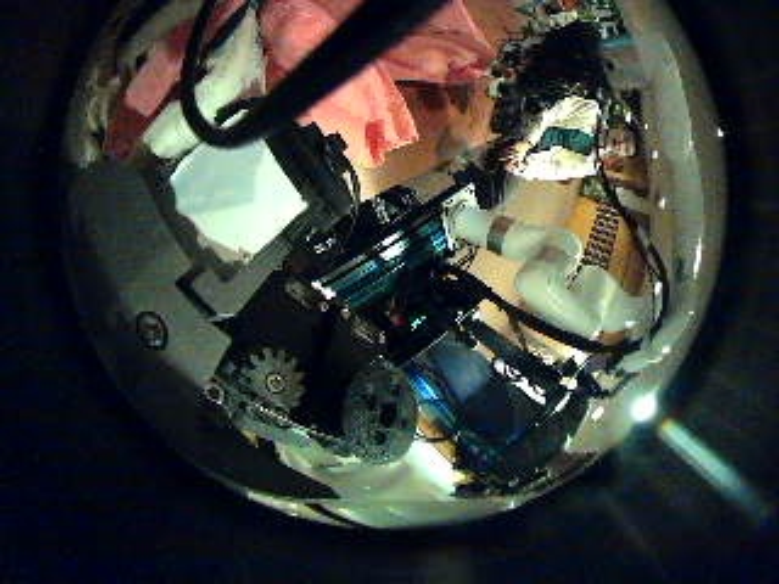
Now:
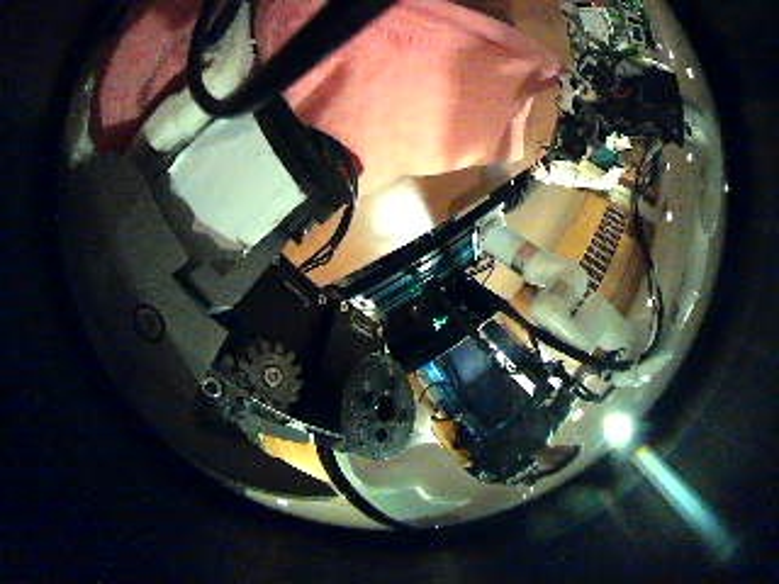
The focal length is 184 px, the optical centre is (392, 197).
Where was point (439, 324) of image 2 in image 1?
[418, 323]
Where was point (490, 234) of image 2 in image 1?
[461, 218]
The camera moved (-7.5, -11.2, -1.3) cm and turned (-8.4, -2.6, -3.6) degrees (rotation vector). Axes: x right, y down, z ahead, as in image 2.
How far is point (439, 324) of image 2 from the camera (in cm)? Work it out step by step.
In image 1: (418, 323)
Lens distortion: too large to triangulate
Estimated depth ≈ 47.1 cm
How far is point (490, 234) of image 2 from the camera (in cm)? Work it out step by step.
In image 1: (461, 218)
Lens distortion: too large to triangulate
Estimated depth ≈ 47.6 cm
